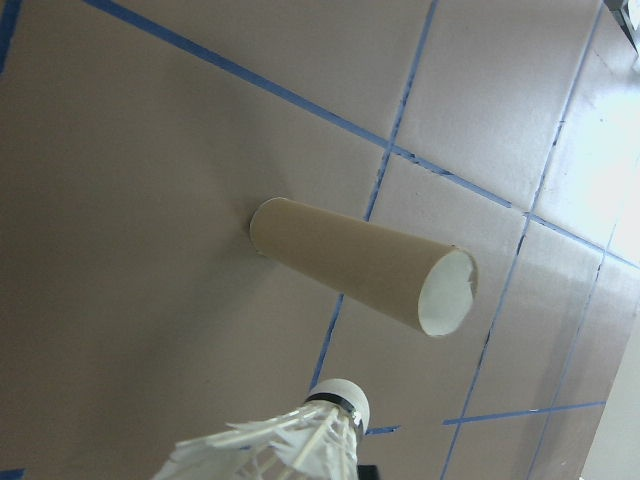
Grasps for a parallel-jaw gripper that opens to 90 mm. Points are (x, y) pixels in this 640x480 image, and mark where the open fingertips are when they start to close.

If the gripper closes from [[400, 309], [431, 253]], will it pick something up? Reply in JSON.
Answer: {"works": false, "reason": "too_narrow"}

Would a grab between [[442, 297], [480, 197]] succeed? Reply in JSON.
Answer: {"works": false, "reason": "finger_hits_object"}

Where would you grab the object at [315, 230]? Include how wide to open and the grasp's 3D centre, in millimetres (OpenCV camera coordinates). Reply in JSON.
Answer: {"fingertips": [[397, 335], [438, 227]], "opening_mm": 87, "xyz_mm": [75, 25, 357]}

